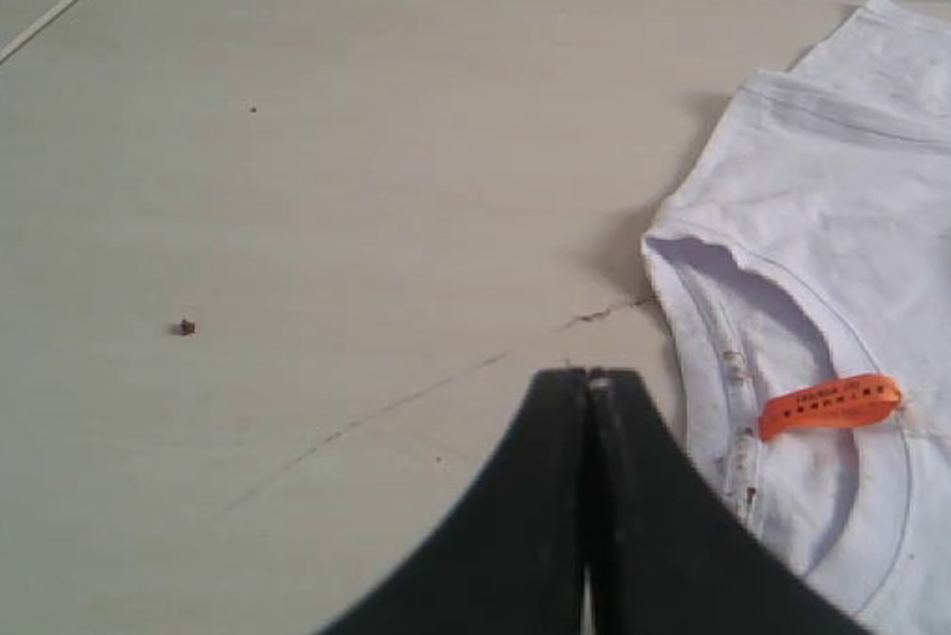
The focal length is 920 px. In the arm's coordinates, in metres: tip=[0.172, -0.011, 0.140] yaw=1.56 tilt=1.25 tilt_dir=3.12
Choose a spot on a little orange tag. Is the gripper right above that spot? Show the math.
Little orange tag: at (832, 403)
Spot straight below the gripper: below the image
Gap right in the image ≈ 0.094 m
Gap up in the image ≈ 0.135 m
Image right, in the arm's axes = (cos(yaw), sin(yaw)) = (cos(1.56), sin(1.56)) = (0.011, 1.000)
Image up, in the arm's axes = (-sin(yaw), cos(yaw)) = (-1.000, 0.011)
Move = gap right · image right + gap up · image up = 0.094 · (0.011, 1.000) + 0.135 · (-1.000, 0.011) = (-0.134, 0.095) m
New position = tip + move = (0.172, -0.011) + (-0.134, 0.095) = (0.038, 0.084) m
Distance to move = √((-0.134)² + 0.095²) = 0.164 m
Lined up (within 0.02 m)? 0.164 ≥ 0.02, so no
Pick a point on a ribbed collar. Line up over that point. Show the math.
Ribbed collar: at (682, 324)
Spot straight below the gripper: below the image
Gap right in the image ≈ 0.047 m
Gap up in the image ≈ 0.191 m
Image right, in the arm's axes = (cos(yaw), sin(yaw)) = (cos(1.56), sin(1.56)) = (0.011, 1.000)
Image up, in the arm's axes = (-sin(yaw), cos(yaw)) = (-1.000, 0.011)
Move = gap right · image right + gap up · image up = 0.047 · (0.011, 1.000) + 0.191 · (-1.000, 0.011) = (-0.190, 0.049) m
New position = tip + move = (0.172, -0.011) + (-0.190, 0.049) = (-0.018, 0.038) m
Distance to move = √((-0.190)² + 0.049²) = 0.196 m
Lined up already (within 0.02 m)? 0.196 ≥ 0.02, so no
